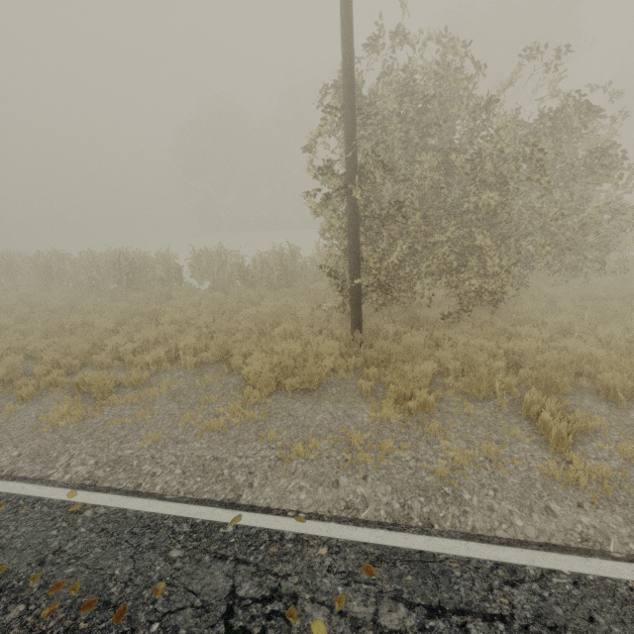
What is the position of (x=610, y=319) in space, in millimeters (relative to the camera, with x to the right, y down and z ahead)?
(7108, 60, 7672)

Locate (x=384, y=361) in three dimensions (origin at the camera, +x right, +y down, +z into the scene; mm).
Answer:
(1510, 981, 7055)

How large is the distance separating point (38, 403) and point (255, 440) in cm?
503

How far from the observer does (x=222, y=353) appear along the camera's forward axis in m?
8.27

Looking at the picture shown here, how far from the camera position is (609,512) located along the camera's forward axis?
143 inches

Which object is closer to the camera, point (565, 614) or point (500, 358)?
point (565, 614)

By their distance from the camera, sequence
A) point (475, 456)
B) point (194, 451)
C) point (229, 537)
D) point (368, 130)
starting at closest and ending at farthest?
point (229, 537) → point (475, 456) → point (194, 451) → point (368, 130)

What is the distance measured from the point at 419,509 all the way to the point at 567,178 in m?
10.6

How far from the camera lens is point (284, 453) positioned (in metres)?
4.83

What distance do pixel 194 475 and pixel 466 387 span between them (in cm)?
484

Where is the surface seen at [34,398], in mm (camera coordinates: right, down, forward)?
(-6064, 1752, 6797)

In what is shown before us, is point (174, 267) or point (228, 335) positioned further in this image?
point (174, 267)

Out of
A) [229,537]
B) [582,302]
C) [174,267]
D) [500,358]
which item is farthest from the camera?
[174,267]

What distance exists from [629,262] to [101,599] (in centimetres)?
1717

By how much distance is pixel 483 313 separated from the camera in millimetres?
8320

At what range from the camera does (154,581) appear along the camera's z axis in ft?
10.3

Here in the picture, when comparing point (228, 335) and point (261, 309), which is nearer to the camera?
point (228, 335)

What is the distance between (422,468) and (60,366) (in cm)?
842

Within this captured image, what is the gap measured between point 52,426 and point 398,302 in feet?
26.6

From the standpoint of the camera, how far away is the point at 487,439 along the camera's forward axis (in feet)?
15.5

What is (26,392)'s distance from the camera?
6.68 meters

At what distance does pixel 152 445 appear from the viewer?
511 centimetres

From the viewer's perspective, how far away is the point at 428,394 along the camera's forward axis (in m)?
5.44
